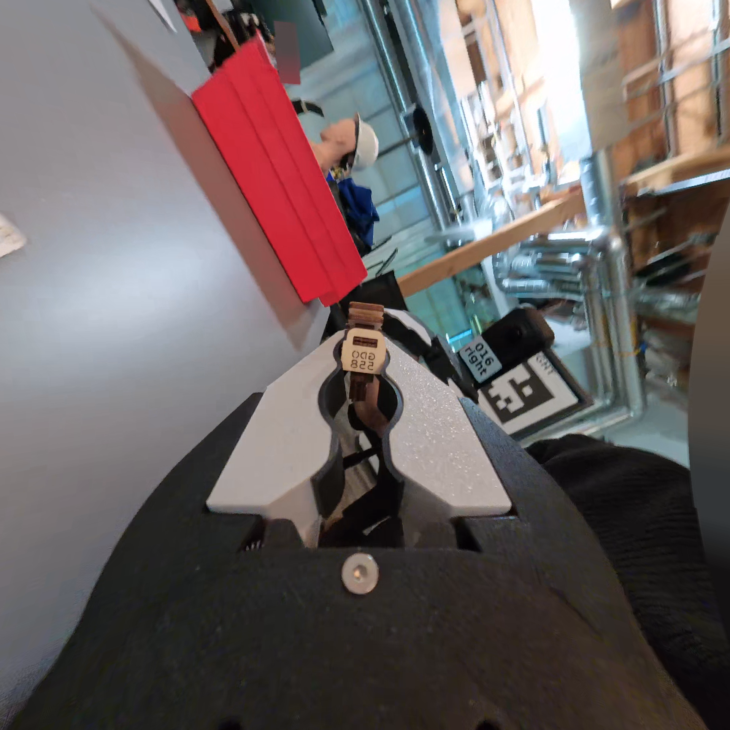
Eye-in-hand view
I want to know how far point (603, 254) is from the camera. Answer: Approximately 2.22 m.
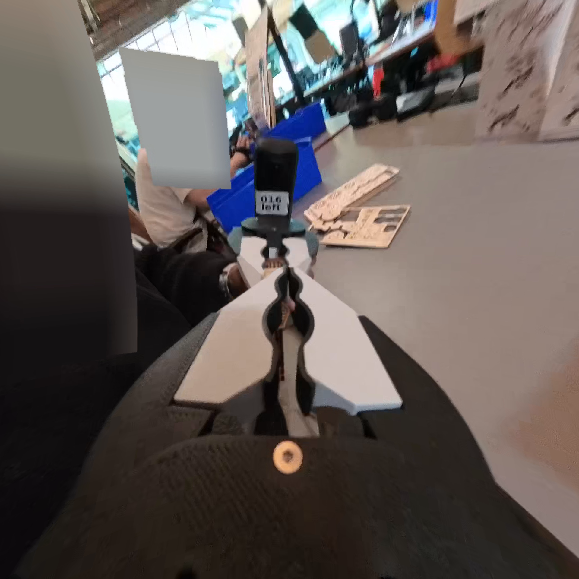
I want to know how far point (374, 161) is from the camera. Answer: Approximately 0.56 m.
